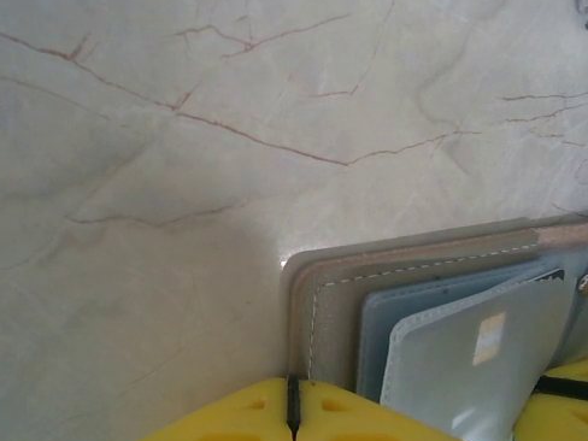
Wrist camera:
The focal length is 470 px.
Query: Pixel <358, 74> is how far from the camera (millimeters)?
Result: 78
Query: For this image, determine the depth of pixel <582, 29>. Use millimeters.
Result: 95
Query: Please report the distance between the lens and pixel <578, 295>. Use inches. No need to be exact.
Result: 5
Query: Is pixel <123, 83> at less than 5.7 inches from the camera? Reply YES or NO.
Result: YES
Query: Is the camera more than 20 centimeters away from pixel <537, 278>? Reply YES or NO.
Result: NO
